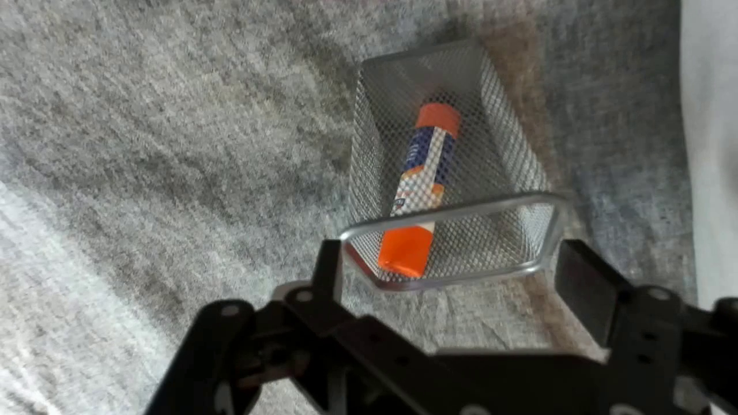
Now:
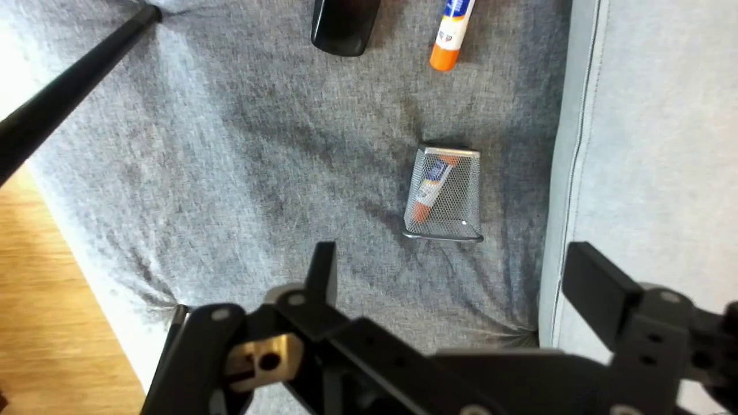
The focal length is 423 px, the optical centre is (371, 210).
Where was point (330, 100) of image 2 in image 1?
[173, 94]
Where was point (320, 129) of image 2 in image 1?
[183, 153]
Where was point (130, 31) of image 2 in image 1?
out of view
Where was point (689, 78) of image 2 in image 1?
out of view
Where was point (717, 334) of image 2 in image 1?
on the gripper
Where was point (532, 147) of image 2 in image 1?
[618, 78]
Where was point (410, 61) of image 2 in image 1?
out of view
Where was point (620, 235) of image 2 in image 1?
out of view
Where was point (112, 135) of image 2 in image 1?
out of view
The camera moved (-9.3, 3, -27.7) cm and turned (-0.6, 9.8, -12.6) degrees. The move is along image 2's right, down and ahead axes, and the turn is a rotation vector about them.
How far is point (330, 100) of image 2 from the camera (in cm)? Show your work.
Match in image 1: (173, 94)
Lens distortion: small
Corrected for the turn = (173, 94) rotated by (0.6, -9.8, 12.6) degrees = (111, 25)
Disparity in x = 111 - 330 = -219 px
Pixels from centre = 111 - 371 = -260 px
Depth = (focal length * move right - pixels from centre * move ahead) / disparity = (423 * (-9.3) - (-260) * (-27.7)) / (-219) = (-3933.9 - 7202) / (-219) = -11135.9 / (-219) = 50.8 cm
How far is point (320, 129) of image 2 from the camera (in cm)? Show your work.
Match in image 1: (183, 153)
Lens distortion: small
Corrected for the turn = (183, 153) rotated by (0.6, -9.8, 12.6) degrees = (108, 91)
Disparity in x = 108 - 320 = -212 px
Pixels from centre = 108 - 371 = -263 px
Depth = (focal length * move right - pixels from centre * move ahead) / disparity = (423 * (-9.3) - (-263) * (-27.7)) / (-212) = (-3933.9 - 7285.1) / (-212) = -11219 / (-212) = 52.9 cm
